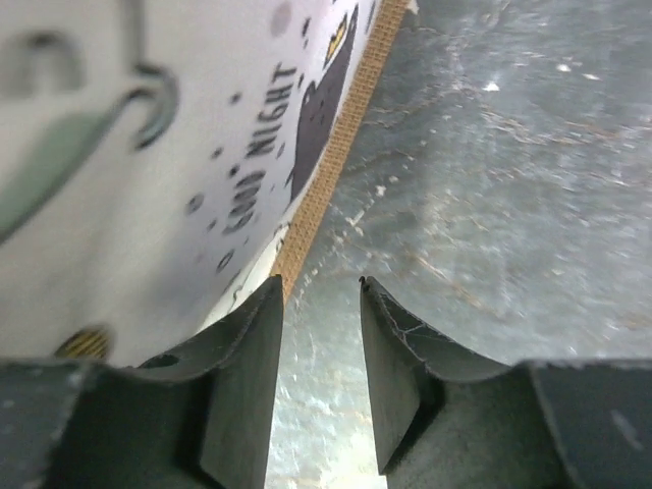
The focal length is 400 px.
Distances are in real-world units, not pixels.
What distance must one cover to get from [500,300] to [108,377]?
169 millimetres

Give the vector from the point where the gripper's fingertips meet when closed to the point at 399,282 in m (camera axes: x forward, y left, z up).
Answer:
(0.030, -0.035, 0.000)

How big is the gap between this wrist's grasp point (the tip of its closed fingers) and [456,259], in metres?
0.064

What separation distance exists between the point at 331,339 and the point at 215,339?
0.110 m

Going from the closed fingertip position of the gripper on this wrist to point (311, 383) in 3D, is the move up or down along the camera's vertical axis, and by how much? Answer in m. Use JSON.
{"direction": "down", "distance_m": 0.052}

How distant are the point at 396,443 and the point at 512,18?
0.152 meters

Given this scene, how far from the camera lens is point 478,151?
0.161 meters

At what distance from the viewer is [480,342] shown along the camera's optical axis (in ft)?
0.593

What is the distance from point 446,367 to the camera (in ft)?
0.237

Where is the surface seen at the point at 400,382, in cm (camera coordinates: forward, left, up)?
(7.8, -1.5, -2.7)

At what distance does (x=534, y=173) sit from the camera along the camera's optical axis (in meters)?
0.160

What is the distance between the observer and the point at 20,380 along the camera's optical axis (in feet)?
0.109

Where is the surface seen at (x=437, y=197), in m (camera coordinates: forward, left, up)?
(0.168, -0.047, 0.021)

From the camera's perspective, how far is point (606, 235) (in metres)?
0.161

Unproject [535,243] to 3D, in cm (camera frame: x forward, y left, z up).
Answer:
(16.6, -8.8, 0.1)

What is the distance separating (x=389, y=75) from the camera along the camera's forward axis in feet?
0.521

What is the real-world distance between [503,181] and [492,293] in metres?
0.049

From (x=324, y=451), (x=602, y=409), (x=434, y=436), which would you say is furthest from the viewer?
(x=324, y=451)

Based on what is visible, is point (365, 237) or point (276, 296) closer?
point (276, 296)

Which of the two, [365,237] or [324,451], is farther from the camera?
[324,451]

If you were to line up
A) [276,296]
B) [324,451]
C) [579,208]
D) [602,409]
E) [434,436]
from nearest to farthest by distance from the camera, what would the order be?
[602,409] < [434,436] < [276,296] < [579,208] < [324,451]

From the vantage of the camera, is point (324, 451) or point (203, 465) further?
point (324, 451)

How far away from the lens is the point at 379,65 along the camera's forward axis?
0.155m

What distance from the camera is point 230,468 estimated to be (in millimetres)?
75

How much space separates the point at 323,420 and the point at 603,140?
17.8 cm

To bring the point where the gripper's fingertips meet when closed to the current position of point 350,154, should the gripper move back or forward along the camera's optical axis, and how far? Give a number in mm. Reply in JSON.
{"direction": "forward", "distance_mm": 19}

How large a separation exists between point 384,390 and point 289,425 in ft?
0.428
